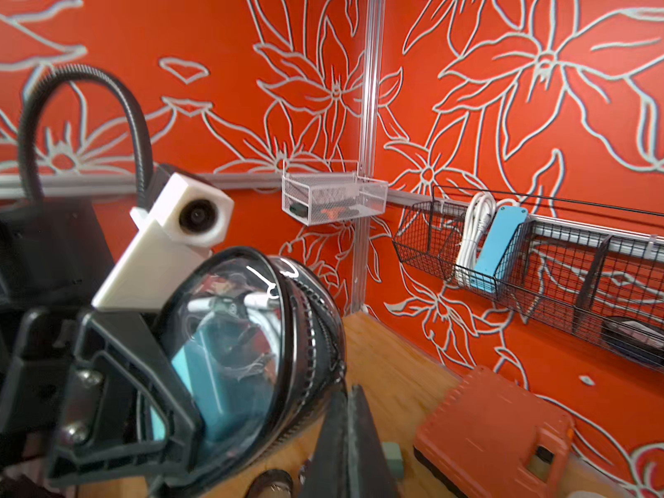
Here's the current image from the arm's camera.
How far off is the spot at (164, 29) from whoever took this picture? Measure in inches.
Answer: 20.7
Guess how far the spot at (532, 333) is from the lens. Measure in inches.
Answer: 22.3
how far away is the spot at (408, 132) from the camera in this shot
Measure in inches.
Answer: 28.9
I'd like the distance from the camera to the spot at (98, 161). Measure in inches.
Answer: 20.6
Taking depth into account, what's the distance between the spot at (164, 29) and the spot at (430, 389)? Measure in inches.
Answer: 35.0
Given 10 inches, is the spot at (430, 389) nearer the camera than that?
Answer: no
Distance between the spot at (408, 132) and the spot at (273, 262) please
Measure in inches.
Answer: 28.1
Estimate how far from the lens the spot at (199, 168) is. Measure in inches.
Answer: 24.3
